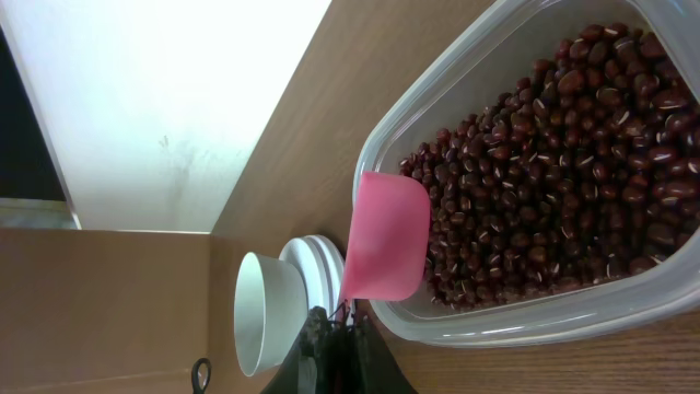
From where this photo was taken, how far away is the point at 238,222? Give it in cm. Roughly is fine. Answer in JSON.
Answer:
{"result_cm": 81}
How far away does the point at 669,346 sit from the point where this was shot? Give it in cm. Roughly is fine. Answer in JSON.
Answer:
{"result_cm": 14}
Does the gap between the lens and the point at 561,107 exceed 6.1cm? Answer in JSON.
Answer:
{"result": true}
Quick one: depth of the point at 307,256? Give it in cm. Roughly is fine. Answer in JSON.
Answer:
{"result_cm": 35}
The point at 337,122 is how far from the camera? Give it in cm. Roughly is fine. Answer in JSON.
Answer:
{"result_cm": 42}
Let me know the depth of the point at 481,125. Give it in cm. Roughly is fine. Answer in JSON.
Answer:
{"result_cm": 17}
Tell me the distance between the point at 561,107 and the point at 512,42. Give it in cm. Roughly is fine. Answer in JSON.
Answer:
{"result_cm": 3}
Range to the point at 512,42? Give it in cm. Roughly is fine. Answer in JSON.
Answer:
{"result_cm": 14}
